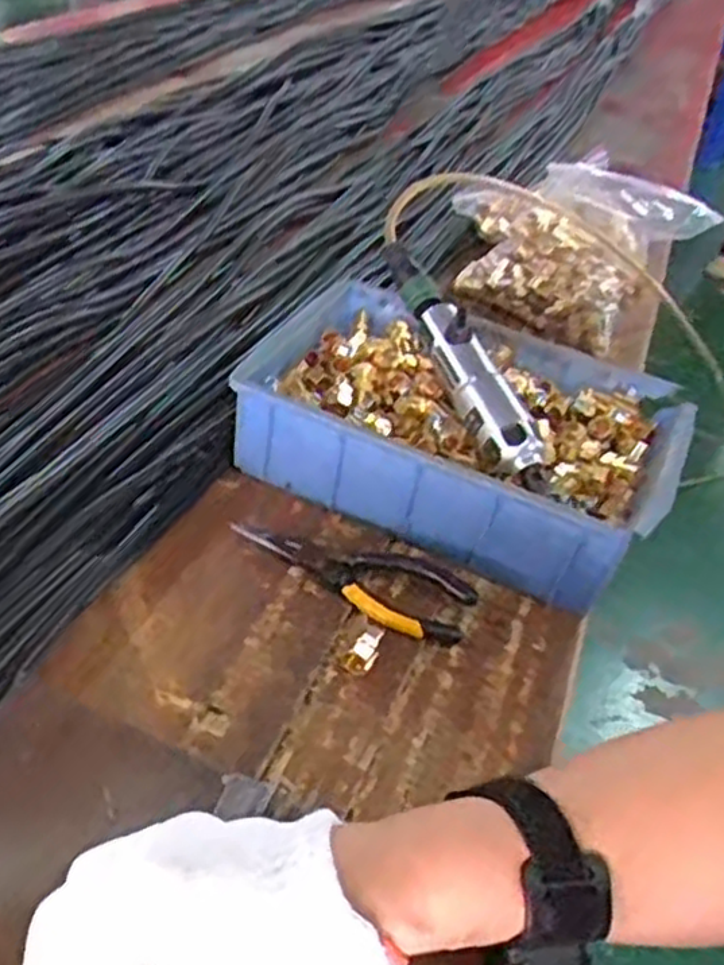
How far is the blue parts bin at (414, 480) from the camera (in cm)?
66.4
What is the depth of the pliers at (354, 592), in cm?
57.8
